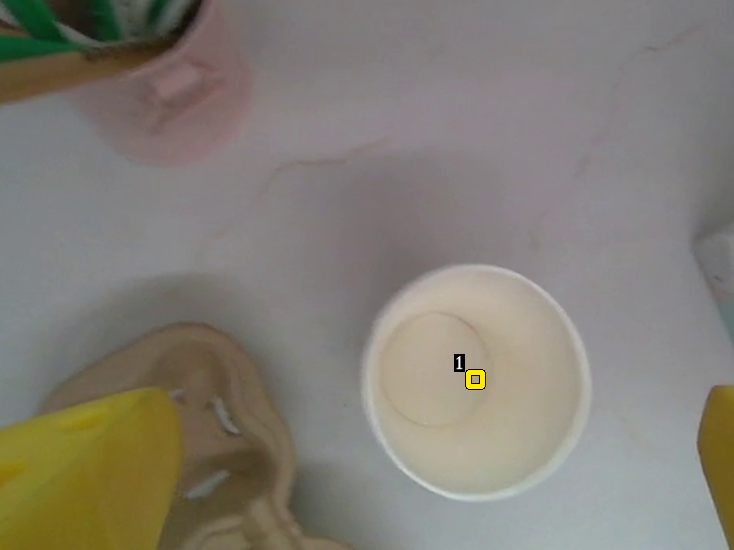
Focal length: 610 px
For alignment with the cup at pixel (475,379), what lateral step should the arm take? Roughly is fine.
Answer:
0.02 m to the right
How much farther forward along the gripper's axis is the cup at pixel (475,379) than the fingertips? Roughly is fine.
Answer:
0.19 m
